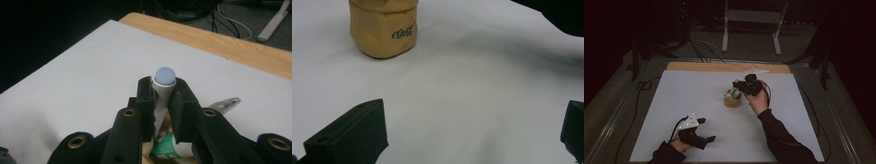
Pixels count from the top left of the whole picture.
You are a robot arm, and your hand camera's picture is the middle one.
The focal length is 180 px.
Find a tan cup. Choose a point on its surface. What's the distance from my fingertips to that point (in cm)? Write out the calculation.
Where the fingertips would meet: pixel (471, 111), depth ≈ 11.4 cm
Tan cup: pixel (383, 27), depth ≈ 20.0 cm
Ahead = object depth - fingertip depth = 20.0 - 11.4 = 8.6 cm
Right of the fingertips ≈ -9.2 cm
Down from the fingertips ≈ -8.8 cm
Straight-line distance = sqrt(ahead^2 + right^2 + down^2) = sqrt(8.6^2 + (-9.2)^2 + (-8.8)^2) = 15.4 cm
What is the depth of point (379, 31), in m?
0.202
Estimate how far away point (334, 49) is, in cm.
22.6
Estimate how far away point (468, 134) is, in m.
0.178
